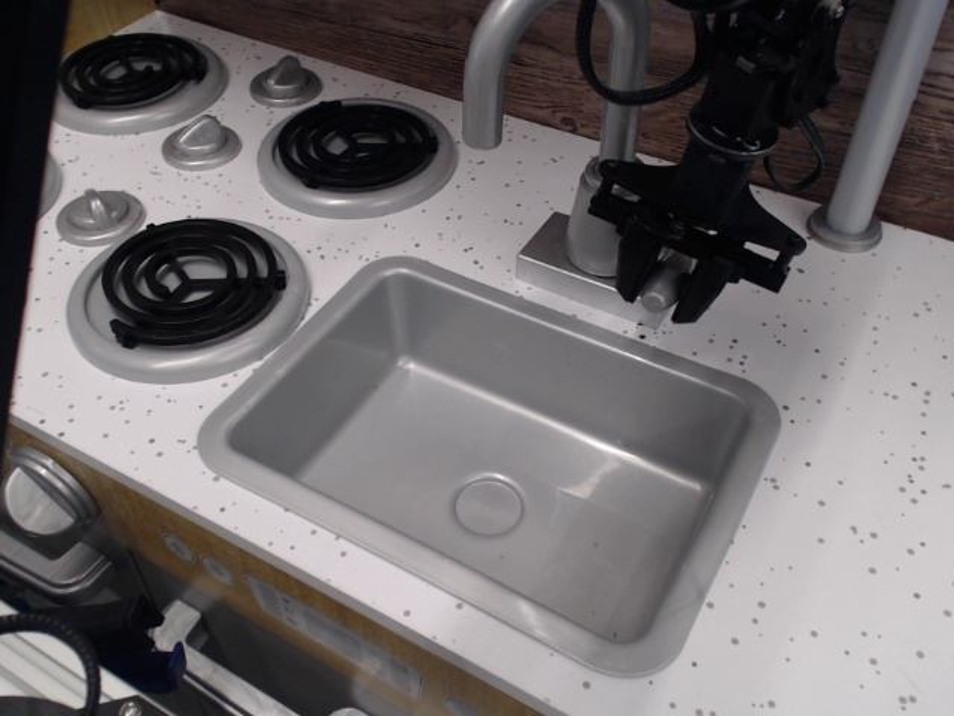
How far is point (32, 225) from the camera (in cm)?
14.2
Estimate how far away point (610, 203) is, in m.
0.45
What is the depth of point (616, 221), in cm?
45.3
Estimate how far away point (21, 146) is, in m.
0.13
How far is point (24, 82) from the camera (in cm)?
13.0
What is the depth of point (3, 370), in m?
0.15
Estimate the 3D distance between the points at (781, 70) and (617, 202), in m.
0.11
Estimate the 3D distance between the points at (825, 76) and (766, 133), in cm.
3.2
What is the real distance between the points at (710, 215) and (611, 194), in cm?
5.6
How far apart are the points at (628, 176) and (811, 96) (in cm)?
9.1
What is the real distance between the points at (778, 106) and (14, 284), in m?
0.32
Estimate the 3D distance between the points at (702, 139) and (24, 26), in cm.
30.8
